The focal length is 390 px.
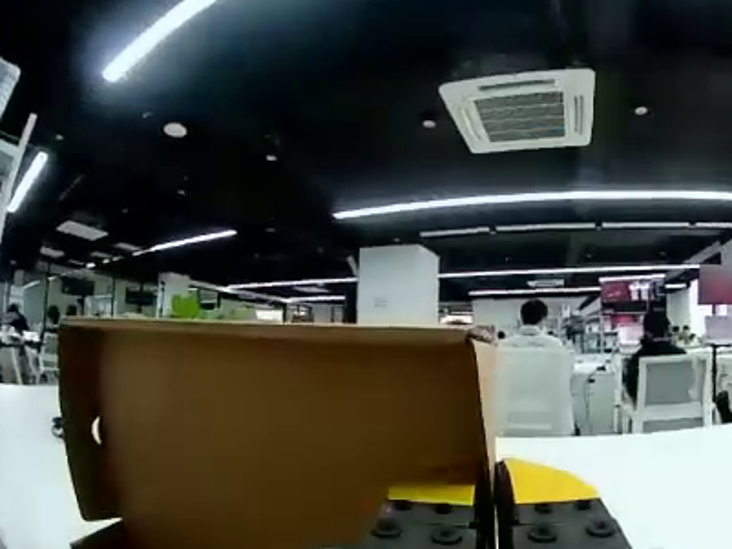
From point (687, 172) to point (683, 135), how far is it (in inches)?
28.23

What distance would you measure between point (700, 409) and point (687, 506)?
62.05 inches

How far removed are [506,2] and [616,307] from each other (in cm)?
264.2

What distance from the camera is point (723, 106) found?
1.71m

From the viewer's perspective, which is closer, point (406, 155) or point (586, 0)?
point (586, 0)

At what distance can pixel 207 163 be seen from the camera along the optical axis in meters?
3.55

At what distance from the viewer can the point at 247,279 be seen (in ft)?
17.80

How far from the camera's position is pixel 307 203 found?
430.2 centimetres

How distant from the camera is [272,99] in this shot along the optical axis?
2.66 m

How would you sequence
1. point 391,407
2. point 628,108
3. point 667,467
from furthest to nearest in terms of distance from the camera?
point 628,108 → point 667,467 → point 391,407

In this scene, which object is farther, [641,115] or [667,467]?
[641,115]

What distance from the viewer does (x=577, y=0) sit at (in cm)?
145.7

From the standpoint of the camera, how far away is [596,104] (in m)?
2.21

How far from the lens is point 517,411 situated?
0.96m

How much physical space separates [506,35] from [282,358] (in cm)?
237.1

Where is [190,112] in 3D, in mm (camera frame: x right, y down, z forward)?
(-1550, -1308, 2781)

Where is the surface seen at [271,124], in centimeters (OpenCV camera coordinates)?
(-85.0, -121.4, 297.8)
